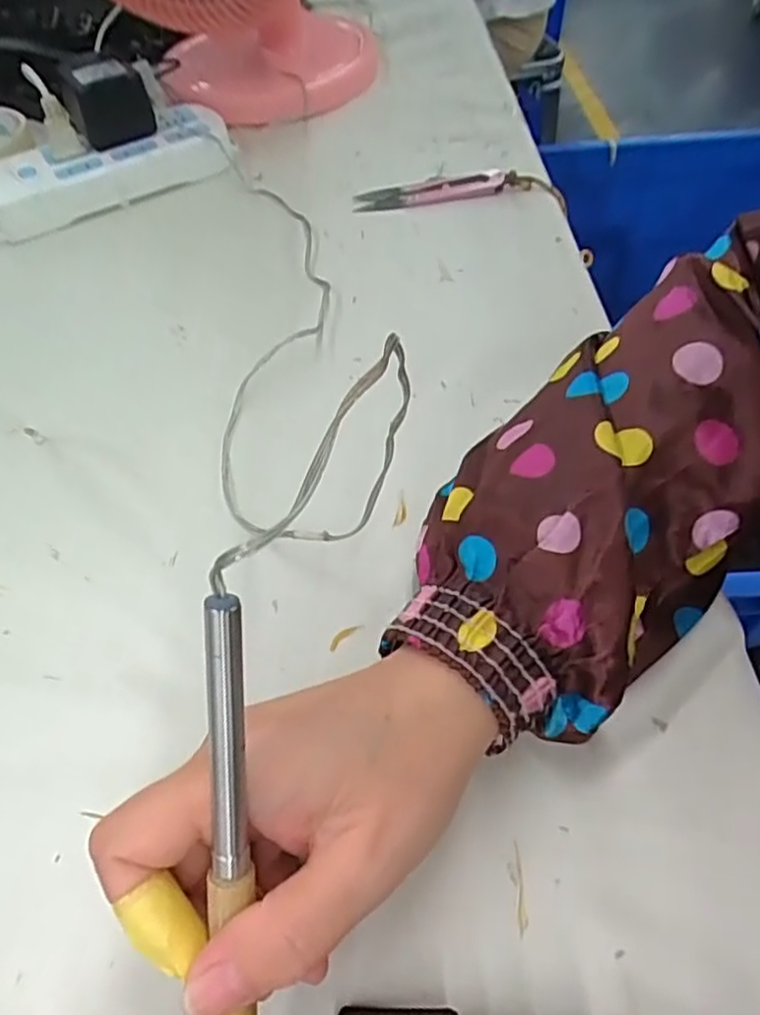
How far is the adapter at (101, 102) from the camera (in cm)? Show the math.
Endpoints: (90, 54), (120, 145)
True size: about 7.1 cm
Size in the image = sqrt((120 - 90)^2 + (145 - 54)^2) = 96 px
Focal length: about 690 px
Distance = focal length * true size / size in the image = 690 * 7.1 / 96 = 51.0 cm
